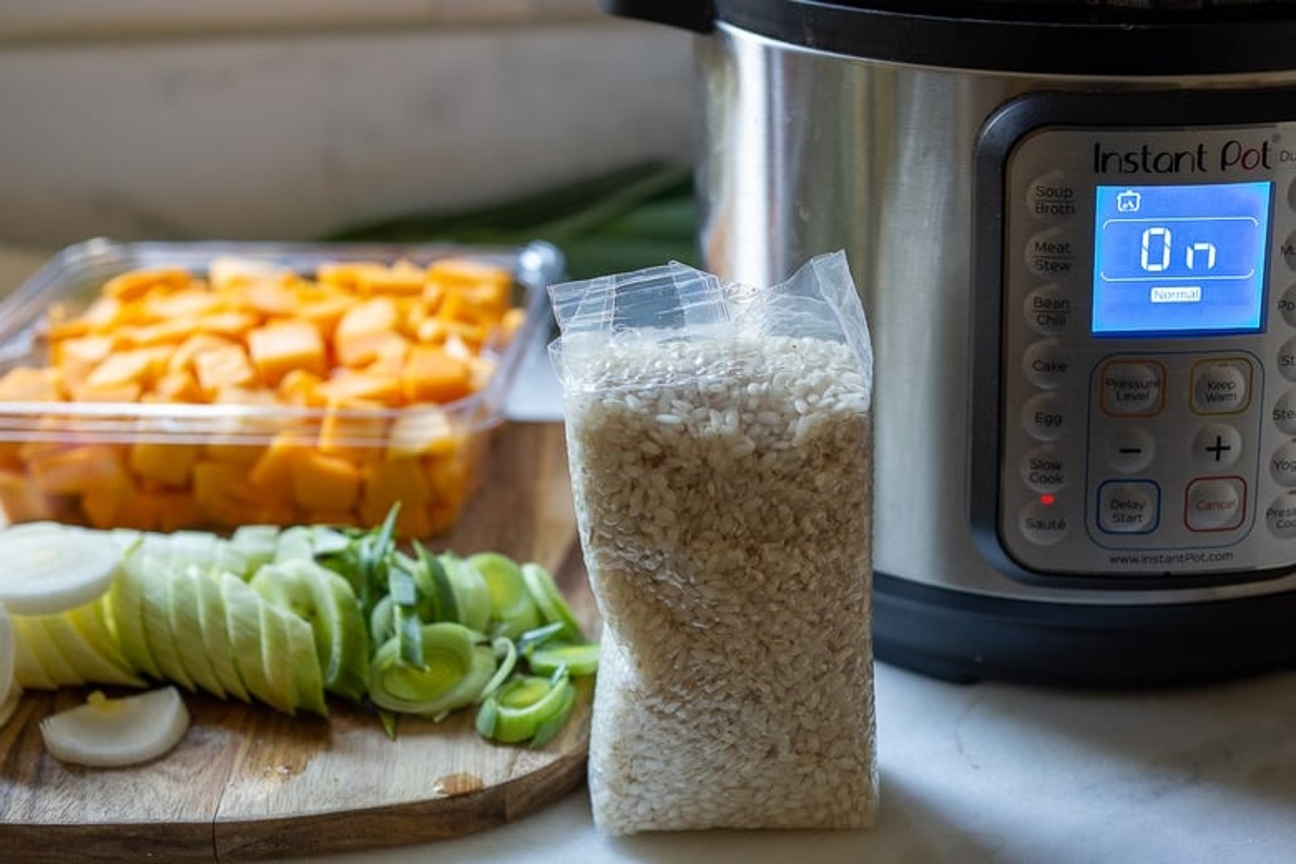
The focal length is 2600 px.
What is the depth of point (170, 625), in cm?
78.2
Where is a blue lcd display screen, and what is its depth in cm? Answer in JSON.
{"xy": [1180, 258], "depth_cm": 70.6}
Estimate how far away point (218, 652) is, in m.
0.78
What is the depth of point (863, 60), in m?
0.71
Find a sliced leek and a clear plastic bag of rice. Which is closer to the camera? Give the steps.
Sliced leek: pixel (436, 673), depth ≈ 78.2 cm
Clear plastic bag of rice: pixel (725, 547), depth ≈ 67.9 cm
Comparison: 67.9 < 78.2
Answer: clear plastic bag of rice
